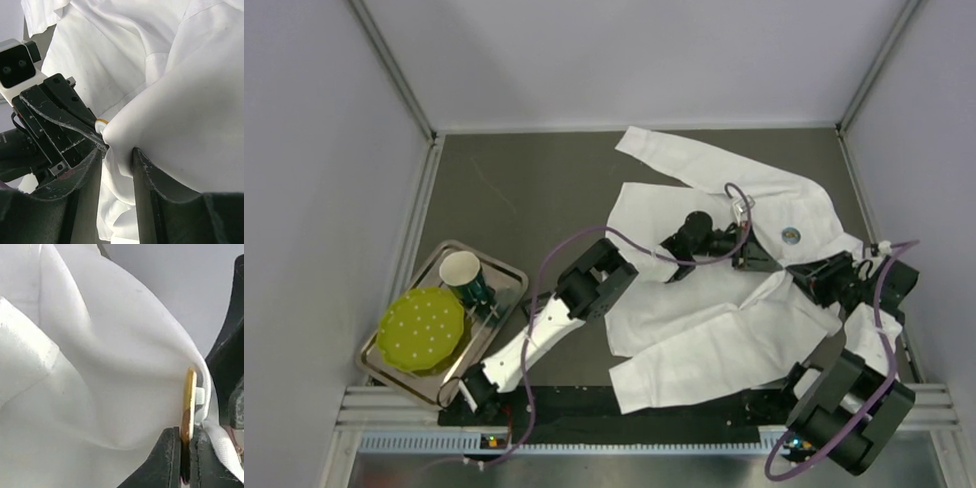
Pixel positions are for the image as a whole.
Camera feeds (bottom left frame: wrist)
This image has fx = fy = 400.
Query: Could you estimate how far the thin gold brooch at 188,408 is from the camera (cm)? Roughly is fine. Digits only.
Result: 15
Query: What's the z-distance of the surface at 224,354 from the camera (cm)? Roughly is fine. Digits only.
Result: 19
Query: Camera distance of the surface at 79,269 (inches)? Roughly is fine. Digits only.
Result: 8
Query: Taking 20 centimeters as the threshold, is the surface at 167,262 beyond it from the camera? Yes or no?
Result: yes
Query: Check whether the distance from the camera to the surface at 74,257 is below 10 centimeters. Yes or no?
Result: no
